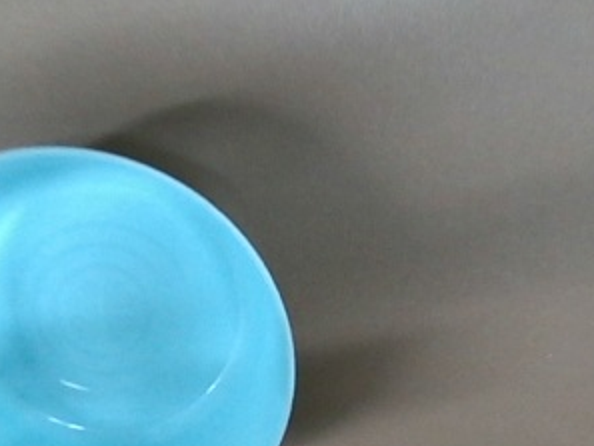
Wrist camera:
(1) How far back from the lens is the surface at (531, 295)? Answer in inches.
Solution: 9.9 inches.
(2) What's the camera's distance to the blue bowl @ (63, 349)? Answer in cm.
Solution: 25.3 centimeters.
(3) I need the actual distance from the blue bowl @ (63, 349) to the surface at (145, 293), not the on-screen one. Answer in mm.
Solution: 34 millimeters.
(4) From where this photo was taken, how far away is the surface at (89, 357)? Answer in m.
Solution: 0.253 meters.
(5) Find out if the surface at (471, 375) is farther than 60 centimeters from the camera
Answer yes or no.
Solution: No.
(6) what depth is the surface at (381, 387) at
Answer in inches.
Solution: 10.2 inches.
